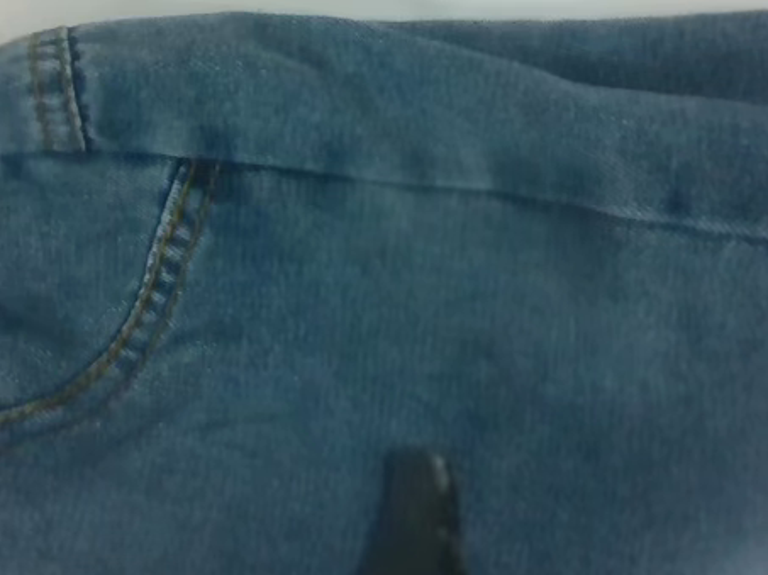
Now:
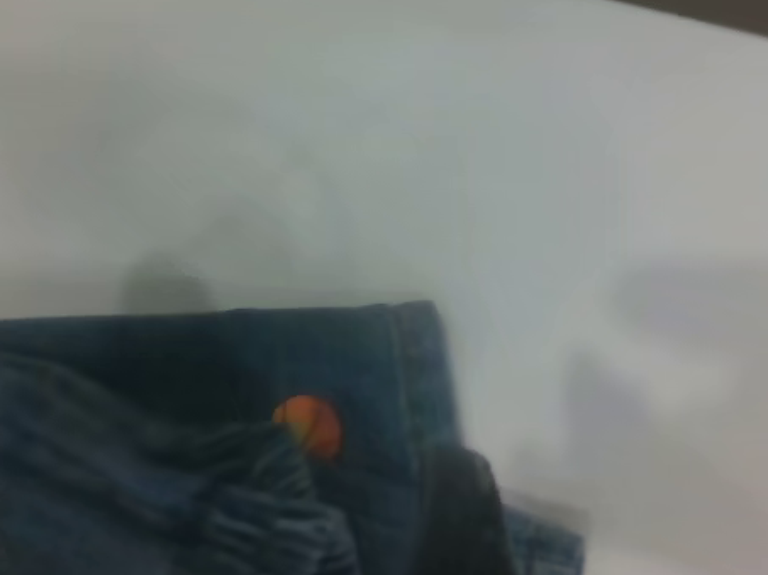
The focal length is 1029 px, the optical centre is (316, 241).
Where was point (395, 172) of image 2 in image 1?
out of view
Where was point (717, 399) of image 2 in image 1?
out of view
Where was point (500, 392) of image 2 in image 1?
out of view
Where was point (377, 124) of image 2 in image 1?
out of view
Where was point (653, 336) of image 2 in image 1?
out of view
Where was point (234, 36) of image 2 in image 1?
out of view
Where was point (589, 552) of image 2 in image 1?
out of view
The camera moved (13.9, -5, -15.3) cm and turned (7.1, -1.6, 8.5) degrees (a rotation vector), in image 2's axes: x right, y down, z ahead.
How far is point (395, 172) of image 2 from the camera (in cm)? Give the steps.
Match in image 1: out of view, so can't triangulate
Estimated depth ≈ 40.1 cm
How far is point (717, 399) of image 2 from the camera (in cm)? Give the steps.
Match in image 1: out of view, so can't triangulate
Estimated depth ≈ 36.6 cm
